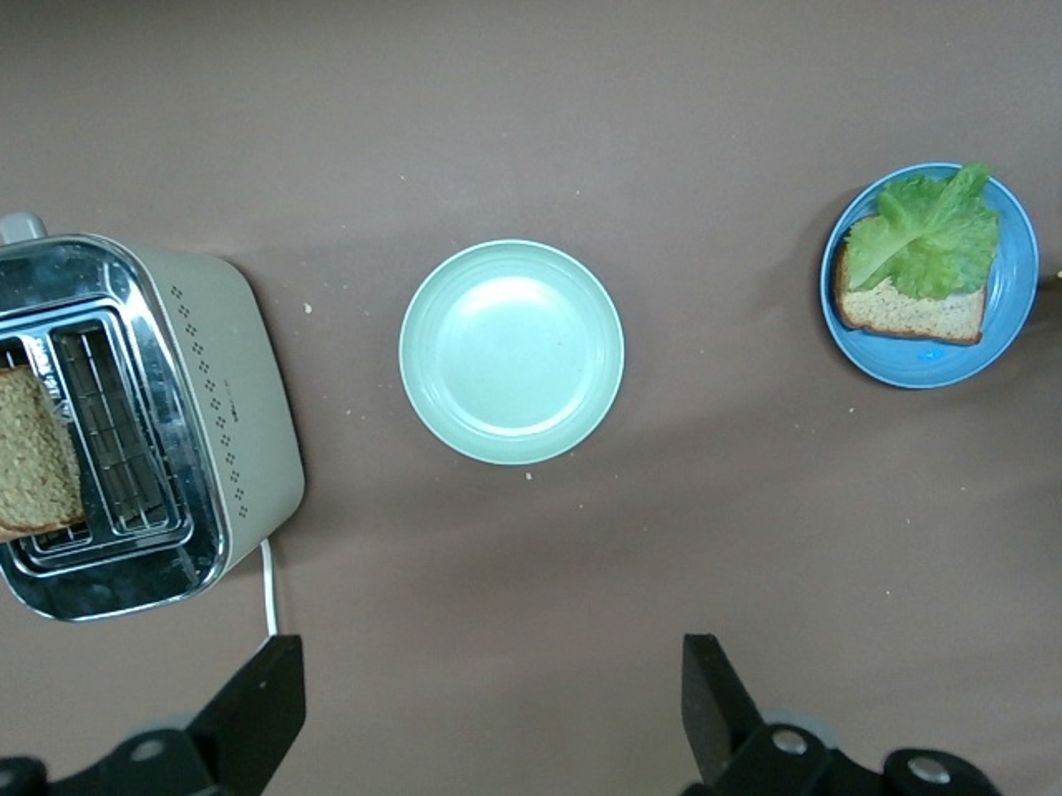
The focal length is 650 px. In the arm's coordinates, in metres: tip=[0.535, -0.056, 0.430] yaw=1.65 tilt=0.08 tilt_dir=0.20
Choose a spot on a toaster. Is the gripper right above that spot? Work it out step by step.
Toaster: at (145, 344)
Going straight down, the gripper lands at: (520, 393)
Offset right in the image ≈ -0.235 m
Offset up in the image ≈ 0.064 m
Image right, in the arm's axes = (cos(yaw), sin(yaw)) = (cos(1.65), sin(1.65)) = (-0.079, 0.997)
Image up, in the arm's axes = (-sin(yaw), cos(yaw)) = (-0.997, -0.079)
Move = offset right × image right + offset up × image up = -0.235 × (-0.079, 0.997) + 0.064 × (-0.997, -0.079) = (-0.045, -0.239) m
Target = tip + move = (0.535, -0.056) + (-0.045, -0.239) = (0.490, -0.295) m
Distance to move = √((-0.045)² + (-0.239)²) = 0.243 m
Lined up (within 0.02 m)? 0.243 ≥ 0.02, so no
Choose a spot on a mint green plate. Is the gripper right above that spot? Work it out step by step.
Mint green plate: at (510, 347)
Going straight down, the gripper lands at: (520, 393)
Offset right in the image ≈ -0.009 m
Offset up in the image ≈ 0.042 m
Image right, in the arm's axes = (cos(yaw), sin(yaw)) = (cos(1.65), sin(1.65)) = (-0.079, 0.997)
Image up, in the arm's axes = (-sin(yaw), cos(yaw)) = (-0.997, -0.079)
Move = offset right × image right + offset up × image up = -0.009 × (-0.079, 0.997) + 0.042 × (-0.997, -0.079) = (-0.041, -0.012) m
Target = tip + move = (0.535, -0.056) + (-0.041, -0.012) = (0.494, -0.068) m
Distance to move = √((-0.041)² + (-0.012)²) = 0.043 m
Lined up (within 0.02 m)? 0.043 ≥ 0.02, so no
